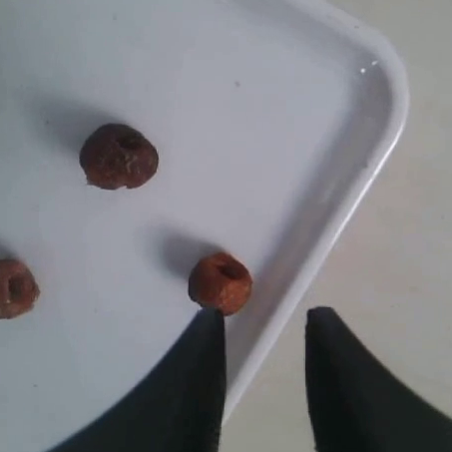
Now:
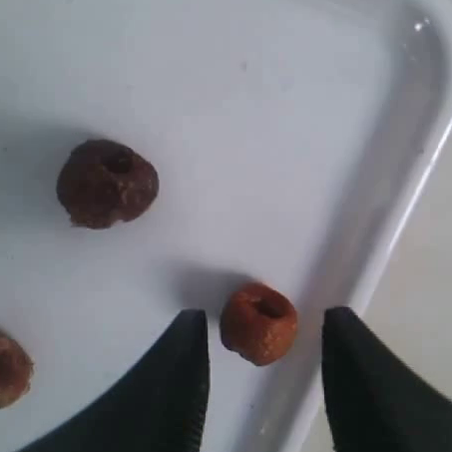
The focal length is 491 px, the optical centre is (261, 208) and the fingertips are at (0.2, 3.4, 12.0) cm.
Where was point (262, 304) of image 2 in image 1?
[224, 268]
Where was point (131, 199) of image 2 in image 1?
[133, 169]
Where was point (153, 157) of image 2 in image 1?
[157, 142]
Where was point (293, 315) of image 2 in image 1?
[248, 280]
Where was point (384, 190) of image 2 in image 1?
[333, 192]
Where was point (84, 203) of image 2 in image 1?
[98, 167]
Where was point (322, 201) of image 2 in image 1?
[285, 193]
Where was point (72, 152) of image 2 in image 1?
[96, 129]
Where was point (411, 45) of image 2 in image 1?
[364, 82]
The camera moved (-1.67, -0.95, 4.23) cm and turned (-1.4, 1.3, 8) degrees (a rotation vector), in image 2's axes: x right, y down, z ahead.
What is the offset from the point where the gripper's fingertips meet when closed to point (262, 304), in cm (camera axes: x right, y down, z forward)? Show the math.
Same point in image 1: (224, 268)
Lens distortion: small
With the camera's turn undone = (224, 268) rotated by (1.4, -1.3, -8) degrees = (221, 261)
Shift in y = 261 - 304 = -43 px
Pixels from centre = 261 - 208 = 53 px
Depth = (focal length · move down - pixels from centre · move ahead) / shift = (491 · (-0.95) - 53 · 4.23) / (-43) = (-466.45 - 224.19) / (-43) = -690.64 / (-43) = 16.1 cm
Right of the camera = (x - centre x) · depth / focal length = (262 - 261) · 16.1 / 491 = 0.0 cm
Down from the camera = (y - centre y) · depth / focal length = (304 - 208) · 16.1 / 491 = 3.1 cm
From the fingertips = (right, down, depth) - fingertips = (0.0, 3.1, 16.1) - (0.2, 3.4, 12.0) = (-0.2, -0.3, 4.1) cm
Between the fingers? no
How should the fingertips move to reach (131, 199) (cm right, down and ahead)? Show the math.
Same point in image 1: (133, 169)
Lens distortion: small
With the camera's turn undone = (133, 169) rotated by (1.4, -1.3, -8) degrees = (116, 176)
Shift in y = 176 - 199 = -23 px
Pixels from centre = 176 - 208 = -32 px
Depth = (focal length · move down - pixels from centre · move ahead) / shift = (491 · (-0.95) - (-32) · 4.23) / (-23) = (-466.45 - (-135.36)) / (-23) = -331.09 / (-23) = 14.4 cm
Right of the camera = (x - centre x) · depth / focal length = (131 - 261) · 14.4 / 491 = -3.8 cm
Down from the camera = (y - centre y) · depth / focal length = (199 - 208) · 14.4 / 491 = -0.3 cm
From the fingertips = (right, down, depth) - fingertips = (-3.8, -0.3, 14.4) - (0.2, 3.4, 12.0) = (-4.0, -3.7, 2.4) cm
Between the fingers? no
